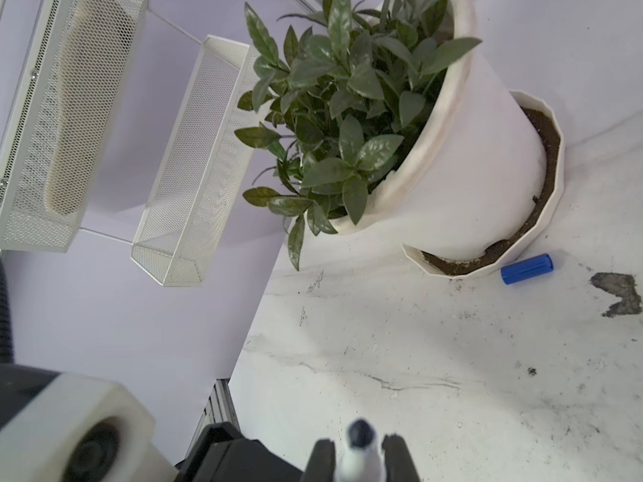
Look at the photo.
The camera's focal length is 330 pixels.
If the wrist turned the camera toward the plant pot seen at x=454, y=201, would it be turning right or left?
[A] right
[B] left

[A]

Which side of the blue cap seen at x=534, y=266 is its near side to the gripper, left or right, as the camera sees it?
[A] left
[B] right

[A]

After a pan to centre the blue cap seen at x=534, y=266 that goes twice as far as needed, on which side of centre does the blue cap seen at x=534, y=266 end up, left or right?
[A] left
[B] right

[A]

